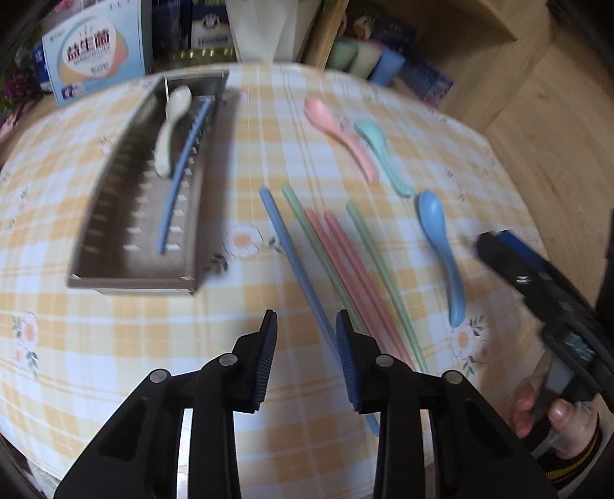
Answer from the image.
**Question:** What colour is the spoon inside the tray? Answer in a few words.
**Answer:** Creamy white

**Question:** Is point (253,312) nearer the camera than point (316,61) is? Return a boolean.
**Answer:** true

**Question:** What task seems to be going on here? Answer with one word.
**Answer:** Tidying

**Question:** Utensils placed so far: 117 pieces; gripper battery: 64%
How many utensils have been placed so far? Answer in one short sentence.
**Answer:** So far, 117 pieces have been placed.

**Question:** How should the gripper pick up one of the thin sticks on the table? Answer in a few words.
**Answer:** Pinch gently across its middle

